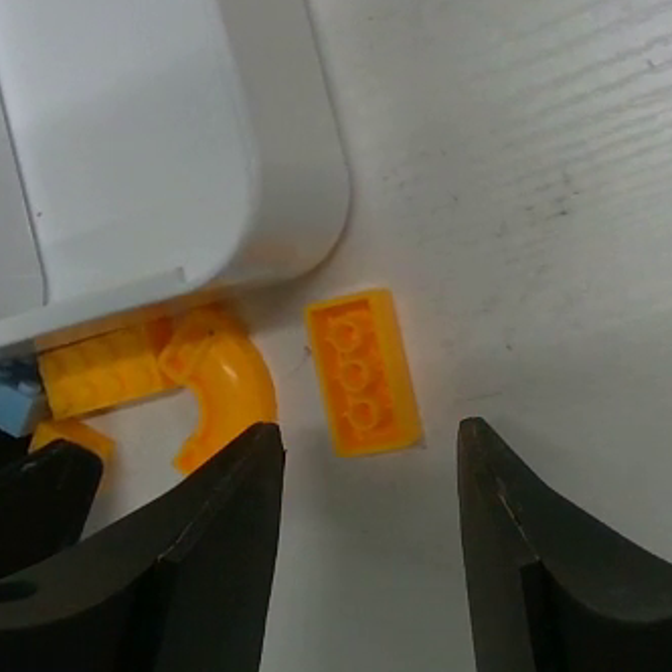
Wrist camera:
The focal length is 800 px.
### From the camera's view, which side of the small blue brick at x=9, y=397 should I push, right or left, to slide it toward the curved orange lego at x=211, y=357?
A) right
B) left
B)

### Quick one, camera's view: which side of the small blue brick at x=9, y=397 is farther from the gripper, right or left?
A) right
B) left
B)

